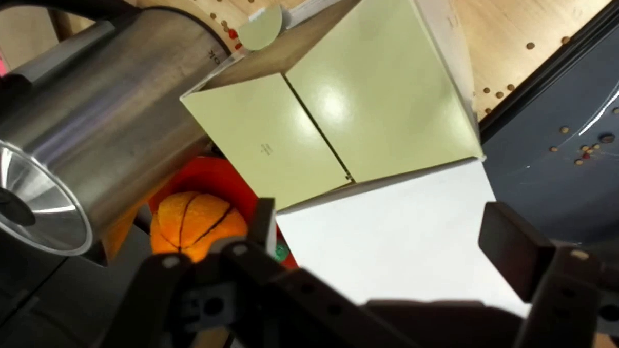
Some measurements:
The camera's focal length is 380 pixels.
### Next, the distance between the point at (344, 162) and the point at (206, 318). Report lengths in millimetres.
142 millimetres

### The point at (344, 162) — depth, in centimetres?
23.3 centimetres

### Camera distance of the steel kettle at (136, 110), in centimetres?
30.3 centimetres

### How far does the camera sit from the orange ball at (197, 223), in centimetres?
48.4 centimetres

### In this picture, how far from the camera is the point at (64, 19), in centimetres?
42.5 centimetres

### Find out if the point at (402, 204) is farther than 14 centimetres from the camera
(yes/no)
Yes

